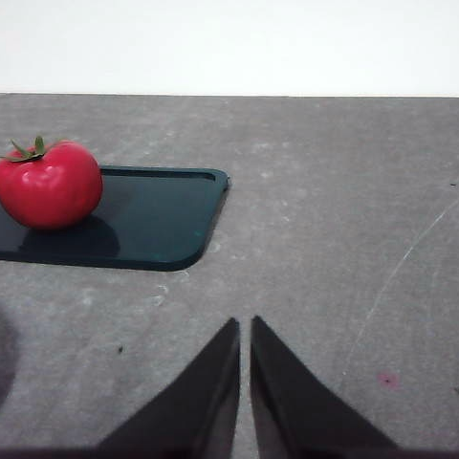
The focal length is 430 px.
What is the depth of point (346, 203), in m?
0.409
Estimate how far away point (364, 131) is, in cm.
55.8
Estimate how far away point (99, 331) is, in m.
0.283
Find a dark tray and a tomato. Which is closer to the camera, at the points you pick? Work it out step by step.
Dark tray: at (151, 222), depth ≈ 38.6 cm
Tomato: at (49, 186), depth ≈ 34.1 cm
Compare the depths: 34.1 < 38.6
Closer: tomato
